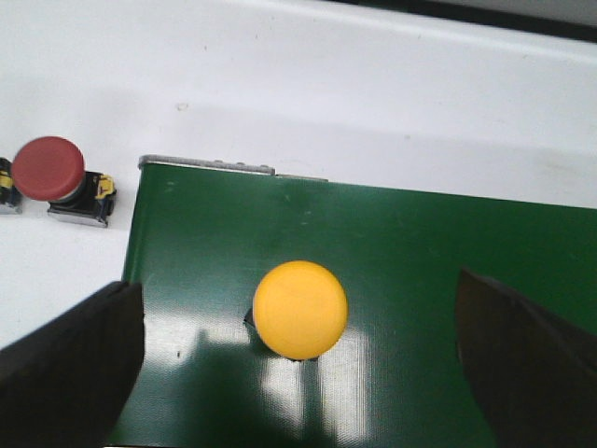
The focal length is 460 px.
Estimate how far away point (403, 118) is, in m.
0.373
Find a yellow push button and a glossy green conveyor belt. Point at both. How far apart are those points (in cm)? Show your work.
Yellow push button: pixel (299, 302), depth ≈ 16.5 cm
Glossy green conveyor belt: pixel (212, 229), depth ≈ 26.0 cm
Difference in the image plane ≈ 5.4 cm
Depth difference = 26.0 - 16.5 = 9.5 cm
Total distance = √(difference in the image plane² + depth difference²) = √(5.4² + 9.5²) = 10.9 cm
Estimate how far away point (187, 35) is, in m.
0.374
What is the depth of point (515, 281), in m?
0.271
